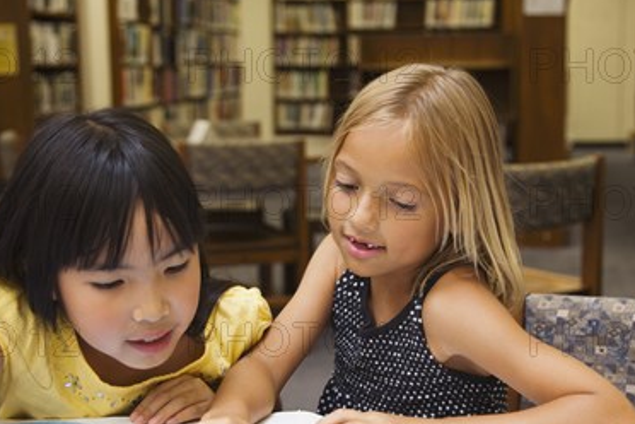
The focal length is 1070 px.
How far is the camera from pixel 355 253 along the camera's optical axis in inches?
46.2

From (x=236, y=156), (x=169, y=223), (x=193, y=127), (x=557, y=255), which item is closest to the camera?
(x=169, y=223)

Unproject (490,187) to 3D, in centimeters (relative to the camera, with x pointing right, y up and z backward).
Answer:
(20, 3, -123)

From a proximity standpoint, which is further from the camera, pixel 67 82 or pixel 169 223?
pixel 67 82

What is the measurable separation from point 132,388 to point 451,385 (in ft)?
1.25

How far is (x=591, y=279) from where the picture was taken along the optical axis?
3.11m

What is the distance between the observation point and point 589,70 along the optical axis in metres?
12.2

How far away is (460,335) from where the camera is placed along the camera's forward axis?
1197 millimetres

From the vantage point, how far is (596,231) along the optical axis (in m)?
3.07

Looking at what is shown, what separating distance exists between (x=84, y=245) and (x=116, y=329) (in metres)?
0.09

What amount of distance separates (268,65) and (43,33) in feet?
15.8

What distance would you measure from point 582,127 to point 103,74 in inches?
296

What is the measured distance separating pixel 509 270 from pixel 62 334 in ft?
1.68

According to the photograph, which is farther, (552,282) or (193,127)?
(193,127)

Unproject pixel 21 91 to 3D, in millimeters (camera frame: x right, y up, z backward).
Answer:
(-1459, 592, -5333)

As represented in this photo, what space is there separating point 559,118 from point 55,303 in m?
4.83

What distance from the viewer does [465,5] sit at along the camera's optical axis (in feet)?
36.4

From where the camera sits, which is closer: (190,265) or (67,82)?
(190,265)

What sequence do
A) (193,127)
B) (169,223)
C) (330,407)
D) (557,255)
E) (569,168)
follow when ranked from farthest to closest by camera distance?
(557,255) → (193,127) → (569,168) → (330,407) → (169,223)

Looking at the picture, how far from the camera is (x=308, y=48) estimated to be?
11.1 metres

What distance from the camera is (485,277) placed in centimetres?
125

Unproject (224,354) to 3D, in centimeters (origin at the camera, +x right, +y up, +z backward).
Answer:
(-11, -17, -127)

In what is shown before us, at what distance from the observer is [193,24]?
8.92m
